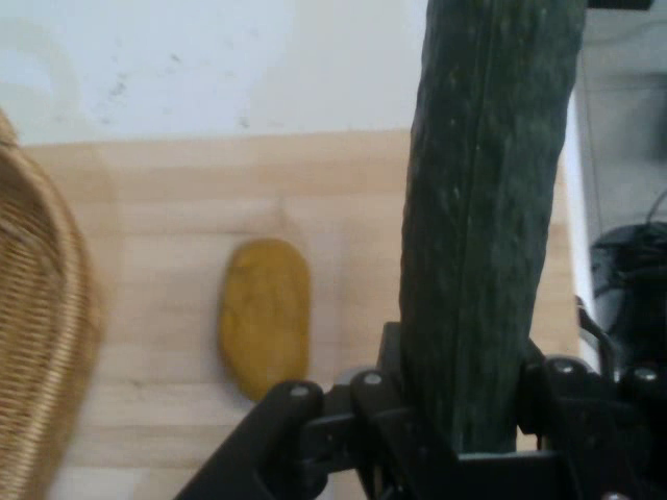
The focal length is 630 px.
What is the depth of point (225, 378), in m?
0.385
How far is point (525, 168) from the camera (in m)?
0.128
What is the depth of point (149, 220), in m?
0.418
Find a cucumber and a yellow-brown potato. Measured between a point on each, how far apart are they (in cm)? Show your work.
Cucumber: pixel (484, 228), depth ≈ 13.0 cm
Yellow-brown potato: pixel (265, 315), depth ≈ 33.8 cm
Gap across the image ≈ 7.9 cm
Depth gap = 33.8 - 13.0 = 20.8 cm
Total distance = sqrt(gap across the image^2 + depth gap^2) = sqrt(7.9^2 + 20.8^2) = 22.2 cm
